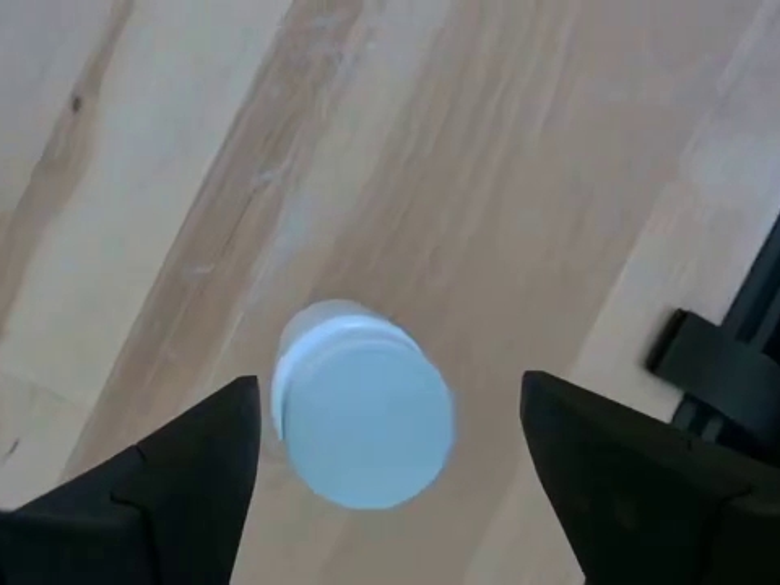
**how far from the black frame rail @ column 774, row 325 are the gripper tips right now
Spell it out.**
Eighteen centimetres

